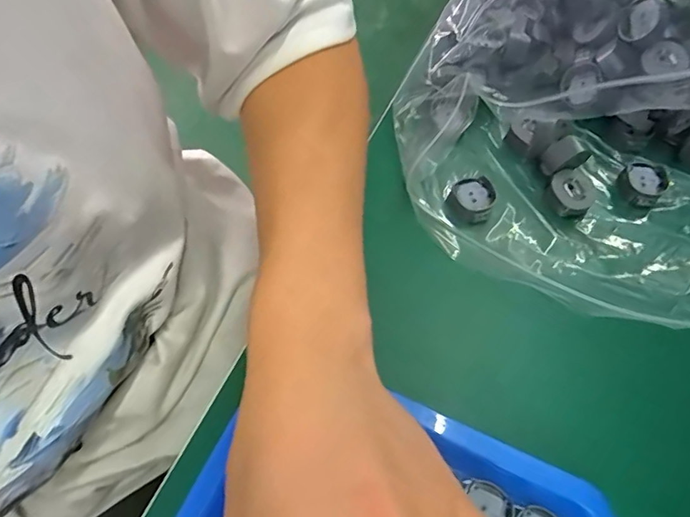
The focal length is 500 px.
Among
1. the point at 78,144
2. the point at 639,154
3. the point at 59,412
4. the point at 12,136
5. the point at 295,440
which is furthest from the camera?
the point at 639,154

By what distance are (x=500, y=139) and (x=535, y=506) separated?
217 mm

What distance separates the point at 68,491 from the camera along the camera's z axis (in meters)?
0.335

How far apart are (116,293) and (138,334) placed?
0.034 metres

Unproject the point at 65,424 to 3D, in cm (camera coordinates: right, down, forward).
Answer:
(-14.9, 8.9, 28.0)

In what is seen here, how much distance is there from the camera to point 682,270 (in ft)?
0.914

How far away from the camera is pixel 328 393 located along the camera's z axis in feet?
0.605

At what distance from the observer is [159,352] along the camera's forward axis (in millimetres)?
339

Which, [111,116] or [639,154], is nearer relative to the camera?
[111,116]

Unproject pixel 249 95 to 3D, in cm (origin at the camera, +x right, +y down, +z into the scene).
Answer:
(-5.6, -9.6, 29.9)

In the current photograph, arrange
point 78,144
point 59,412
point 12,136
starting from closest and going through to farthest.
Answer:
1. point 12,136
2. point 78,144
3. point 59,412

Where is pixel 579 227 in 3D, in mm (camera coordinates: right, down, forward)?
(145, -19, 298)

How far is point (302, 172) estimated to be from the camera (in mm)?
243

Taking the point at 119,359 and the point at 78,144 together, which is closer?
the point at 78,144

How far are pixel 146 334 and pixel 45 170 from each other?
136mm

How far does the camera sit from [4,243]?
21.6cm

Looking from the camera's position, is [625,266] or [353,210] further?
[625,266]

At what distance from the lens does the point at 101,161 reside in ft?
0.785

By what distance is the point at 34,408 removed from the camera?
27.2 centimetres

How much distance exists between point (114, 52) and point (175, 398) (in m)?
0.234

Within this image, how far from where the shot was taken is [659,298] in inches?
10.38

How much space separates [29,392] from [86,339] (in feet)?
0.117

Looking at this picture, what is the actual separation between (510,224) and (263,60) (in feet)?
0.560
